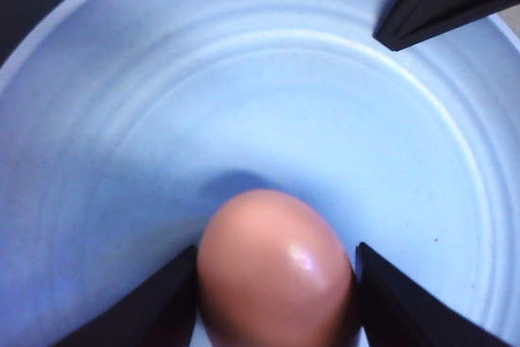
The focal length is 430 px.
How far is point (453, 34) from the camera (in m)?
0.145
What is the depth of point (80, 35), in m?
0.112
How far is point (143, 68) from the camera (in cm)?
13.2
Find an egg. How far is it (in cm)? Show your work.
Pixel: (275, 274)
Edges: (199, 284), (353, 284)
Size in the image = 353 − 199 = 154 px
Physical size ≈ 3.9 cm
Depth = focal length × physical size ÷ size in the image = 430 × 3.9 ÷ 154 = 10.9 cm
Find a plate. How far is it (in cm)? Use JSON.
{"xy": [217, 68], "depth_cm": 14.5}
